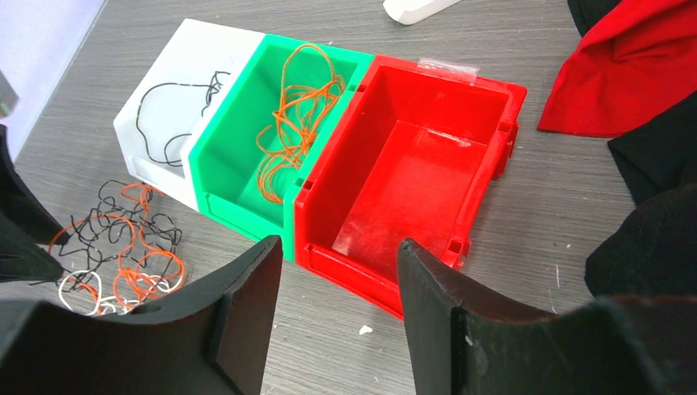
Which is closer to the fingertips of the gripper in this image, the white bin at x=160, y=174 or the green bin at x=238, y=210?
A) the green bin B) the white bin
A
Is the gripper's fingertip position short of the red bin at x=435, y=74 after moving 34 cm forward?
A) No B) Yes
A
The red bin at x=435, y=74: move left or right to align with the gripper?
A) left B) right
A
